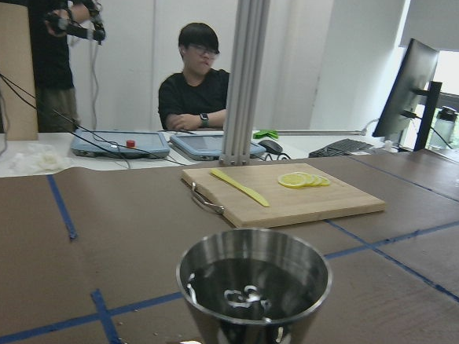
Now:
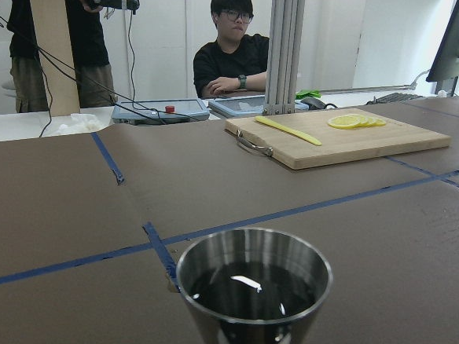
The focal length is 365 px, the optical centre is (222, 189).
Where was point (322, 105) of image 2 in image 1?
[279, 149]
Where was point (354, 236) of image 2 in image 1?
hidden
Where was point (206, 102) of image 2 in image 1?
[167, 136]
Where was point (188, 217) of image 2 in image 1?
[136, 285]
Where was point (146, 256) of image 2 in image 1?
[91, 330]
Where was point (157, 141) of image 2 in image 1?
[114, 190]
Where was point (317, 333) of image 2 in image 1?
out of view
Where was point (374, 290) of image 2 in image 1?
out of view
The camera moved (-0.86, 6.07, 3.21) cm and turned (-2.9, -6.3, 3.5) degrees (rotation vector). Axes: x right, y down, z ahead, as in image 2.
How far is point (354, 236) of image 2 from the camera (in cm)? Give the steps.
In image 1: hidden, so can't triangulate
Depth by eye ≈ 36.5 cm
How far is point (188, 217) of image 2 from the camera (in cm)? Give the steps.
In image 1: (136, 285)
Lens distortion: small
With the camera's turn undone = (136, 285) rotated by (2.9, 6.3, -3.5) degrees = (183, 268)
Disparity in y = 268 - 217 = 51 px
Pixels from centre = 268 - 189 = 79 px
Depth = (focal length · move down - pixels from centre · move ahead) / disparity = (365 · 6.07 - 79 · 3.21) / 51 = (2215.55 - 253.59) / 51 = 1961.96 / 51 = 38.5 cm
